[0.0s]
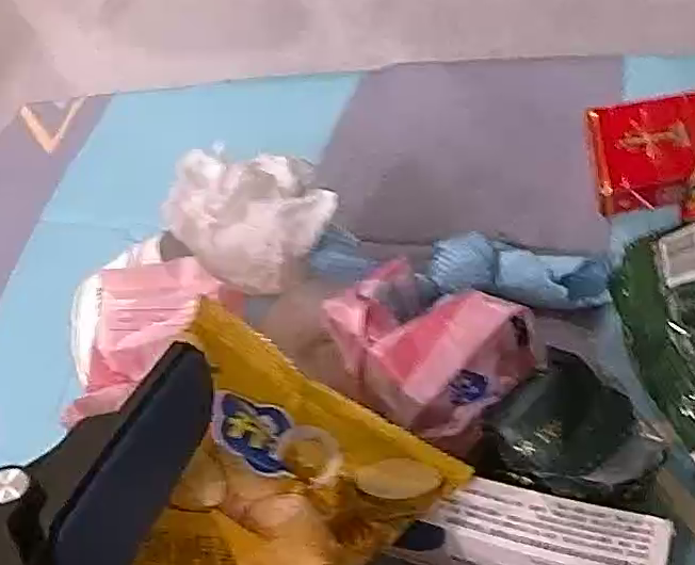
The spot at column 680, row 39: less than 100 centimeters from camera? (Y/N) Y
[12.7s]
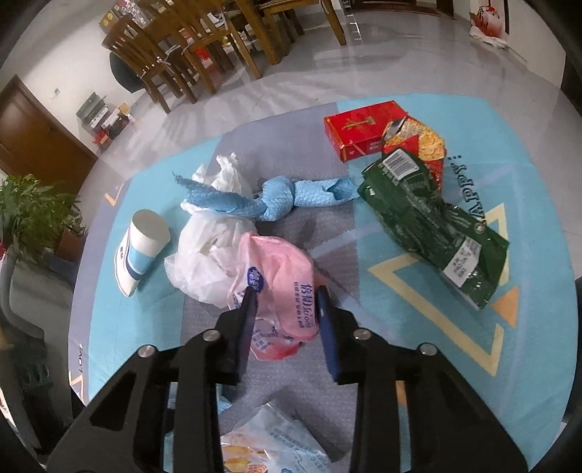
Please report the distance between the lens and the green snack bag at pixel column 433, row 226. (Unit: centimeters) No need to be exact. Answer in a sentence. The photo places the green snack bag at pixel column 433, row 226 at a depth of 11 centimeters.
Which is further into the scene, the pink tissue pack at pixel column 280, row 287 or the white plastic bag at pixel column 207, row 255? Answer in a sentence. When the pink tissue pack at pixel column 280, row 287 and the white plastic bag at pixel column 207, row 255 are compared by camera distance, the farther is the white plastic bag.
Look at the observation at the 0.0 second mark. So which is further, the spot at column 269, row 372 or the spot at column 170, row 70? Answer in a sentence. Of the spot at column 269, row 372 and the spot at column 170, row 70, the more remote from the camera is the spot at column 170, row 70.
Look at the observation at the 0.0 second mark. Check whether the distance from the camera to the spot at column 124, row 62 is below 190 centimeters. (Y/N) Y
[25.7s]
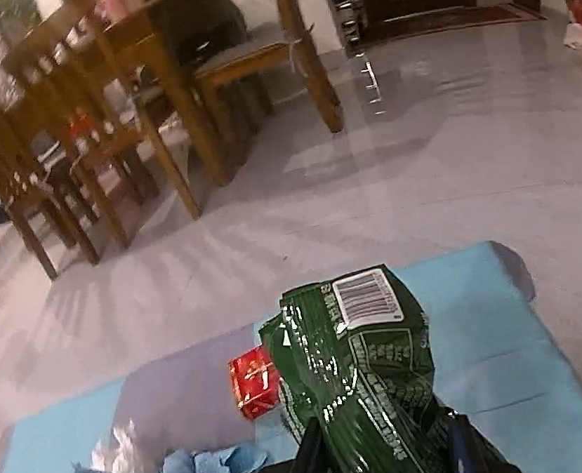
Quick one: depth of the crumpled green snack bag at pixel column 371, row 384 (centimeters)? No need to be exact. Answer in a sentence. The crumpled green snack bag at pixel column 371, row 384 sits 11 centimeters from the camera.
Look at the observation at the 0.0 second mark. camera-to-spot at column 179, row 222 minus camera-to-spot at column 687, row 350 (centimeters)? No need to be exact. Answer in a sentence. The additional distance from the camera to the spot at column 179, row 222, beyond the spot at column 687, row 350, is 5 centimeters.
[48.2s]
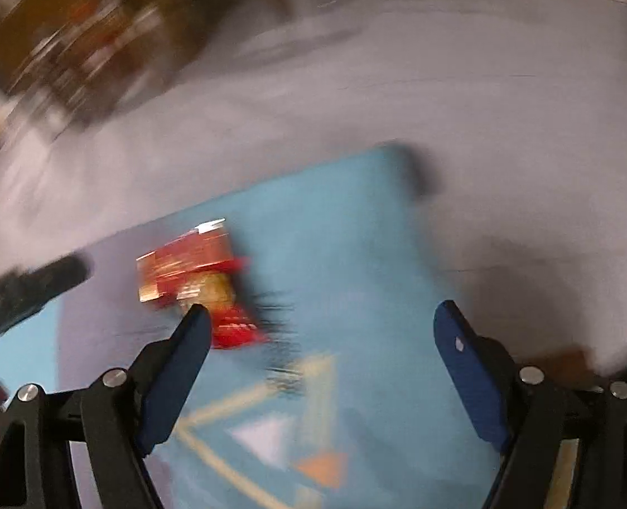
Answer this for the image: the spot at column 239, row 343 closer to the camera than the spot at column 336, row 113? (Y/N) Y
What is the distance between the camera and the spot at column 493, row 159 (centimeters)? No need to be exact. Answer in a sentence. The camera is separated from the spot at column 493, row 159 by 66 centimeters.
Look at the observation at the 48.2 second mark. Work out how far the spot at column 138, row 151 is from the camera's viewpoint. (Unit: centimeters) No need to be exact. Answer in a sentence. In camera coordinates, the spot at column 138, row 151 has a depth of 105 centimeters.
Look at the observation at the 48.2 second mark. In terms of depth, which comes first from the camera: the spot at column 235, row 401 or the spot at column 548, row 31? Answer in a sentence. Comparing the spot at column 235, row 401 with the spot at column 548, row 31, the nearer to the camera is the spot at column 235, row 401.
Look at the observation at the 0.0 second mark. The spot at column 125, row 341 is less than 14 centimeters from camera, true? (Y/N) N
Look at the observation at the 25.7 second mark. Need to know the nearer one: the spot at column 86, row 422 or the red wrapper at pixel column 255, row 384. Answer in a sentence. Depth-wise, of the spot at column 86, row 422 and the red wrapper at pixel column 255, row 384, the nearer is the red wrapper at pixel column 255, row 384.
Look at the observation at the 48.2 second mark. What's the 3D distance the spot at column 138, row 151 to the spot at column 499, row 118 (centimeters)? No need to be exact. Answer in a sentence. As the crow flies, the spot at column 138, row 151 to the spot at column 499, row 118 is 113 centimeters.
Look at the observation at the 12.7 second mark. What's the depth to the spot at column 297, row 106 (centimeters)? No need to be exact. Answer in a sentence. From the lens, the spot at column 297, row 106 is about 83 centimeters away.
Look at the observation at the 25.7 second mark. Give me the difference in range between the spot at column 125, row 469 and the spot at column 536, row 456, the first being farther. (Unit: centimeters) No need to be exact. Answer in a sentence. The depth offset of the spot at column 125, row 469 relative to the spot at column 536, row 456 is 8 centimeters.
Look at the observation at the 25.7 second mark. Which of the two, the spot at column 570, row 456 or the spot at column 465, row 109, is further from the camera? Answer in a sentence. When the spot at column 570, row 456 and the spot at column 465, row 109 are compared by camera distance, the farther is the spot at column 465, row 109.
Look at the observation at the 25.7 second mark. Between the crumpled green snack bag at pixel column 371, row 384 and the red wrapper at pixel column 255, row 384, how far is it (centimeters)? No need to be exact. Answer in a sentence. The segment joining the red wrapper at pixel column 255, row 384 and the crumpled green snack bag at pixel column 371, row 384 has a length of 26 centimeters.
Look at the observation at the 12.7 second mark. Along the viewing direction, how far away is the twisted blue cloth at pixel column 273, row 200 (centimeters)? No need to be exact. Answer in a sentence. The range from the camera to the twisted blue cloth at pixel column 273, row 200 is 18 centimeters.
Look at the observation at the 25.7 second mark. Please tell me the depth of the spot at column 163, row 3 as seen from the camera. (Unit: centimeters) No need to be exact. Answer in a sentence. As far as I can tell, the spot at column 163, row 3 is 138 centimeters from the camera.
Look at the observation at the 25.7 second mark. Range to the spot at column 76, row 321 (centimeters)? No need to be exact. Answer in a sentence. The distance from the camera to the spot at column 76, row 321 is 141 centimeters.
